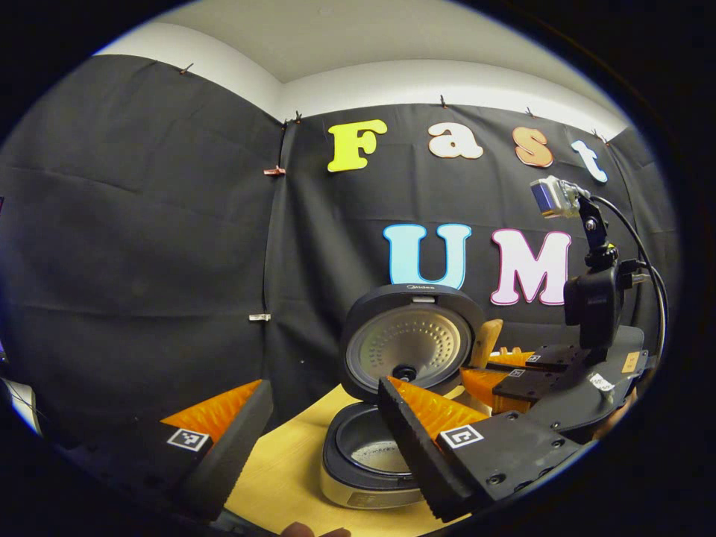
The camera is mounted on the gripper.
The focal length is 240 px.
deeper object, the point at (177, 154) vs the point at (355, 418)	the point at (177, 154)
Distance (the point at (237, 346), the point at (318, 428))	54.4cm
the point at (289, 289) depth beyond the point at (177, 273)	40.3cm
the point at (237, 346) compared to the point at (318, 428), nearer	the point at (318, 428)
depth at the point at (485, 160)	82.8cm
